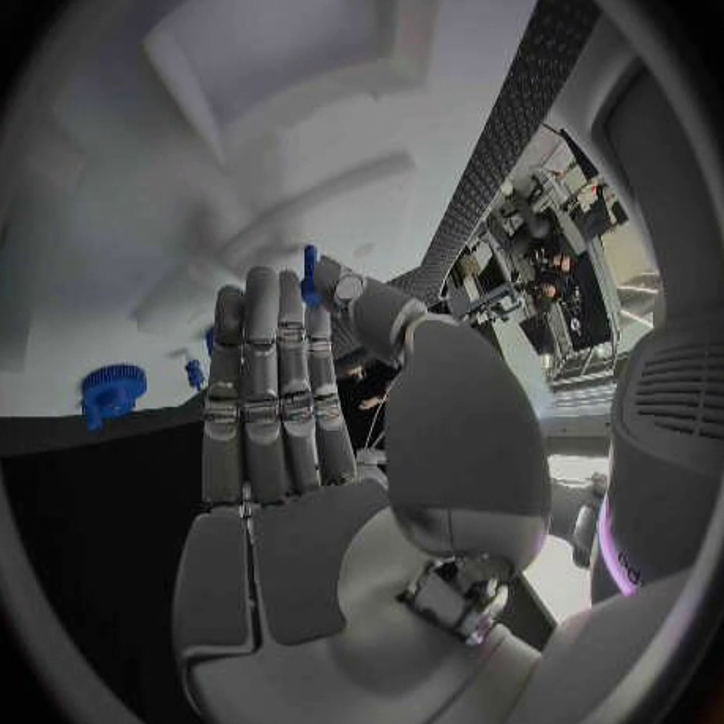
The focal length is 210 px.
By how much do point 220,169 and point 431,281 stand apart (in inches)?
14.33

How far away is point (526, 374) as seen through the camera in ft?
10.00

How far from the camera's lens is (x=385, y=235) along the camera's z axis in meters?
0.15

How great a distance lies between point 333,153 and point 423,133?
1.88 inches

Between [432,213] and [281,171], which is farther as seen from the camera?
[432,213]

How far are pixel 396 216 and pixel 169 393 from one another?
0.29 m

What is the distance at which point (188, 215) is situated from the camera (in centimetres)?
6.2

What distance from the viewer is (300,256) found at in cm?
12.5

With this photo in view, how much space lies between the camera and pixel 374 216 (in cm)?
12.6

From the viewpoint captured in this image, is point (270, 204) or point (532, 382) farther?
point (532, 382)

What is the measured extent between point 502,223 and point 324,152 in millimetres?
2925

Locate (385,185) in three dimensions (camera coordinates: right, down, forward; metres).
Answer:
(0.014, -0.081, 0.104)

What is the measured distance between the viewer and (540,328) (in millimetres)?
2362

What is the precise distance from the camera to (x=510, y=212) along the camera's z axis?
196.8cm

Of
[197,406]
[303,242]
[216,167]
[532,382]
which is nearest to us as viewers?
[216,167]

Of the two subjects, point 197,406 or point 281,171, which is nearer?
point 281,171

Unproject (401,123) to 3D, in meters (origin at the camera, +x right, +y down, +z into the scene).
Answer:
(0.018, -0.086, 0.072)

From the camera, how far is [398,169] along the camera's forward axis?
3.83 inches

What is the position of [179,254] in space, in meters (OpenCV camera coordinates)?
(-0.088, -0.041, 0.073)

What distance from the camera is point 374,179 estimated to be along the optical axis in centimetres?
9.6

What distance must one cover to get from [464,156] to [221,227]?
14.7cm

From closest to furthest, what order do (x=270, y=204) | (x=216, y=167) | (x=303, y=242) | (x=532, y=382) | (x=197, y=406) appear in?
(x=216, y=167), (x=270, y=204), (x=303, y=242), (x=197, y=406), (x=532, y=382)
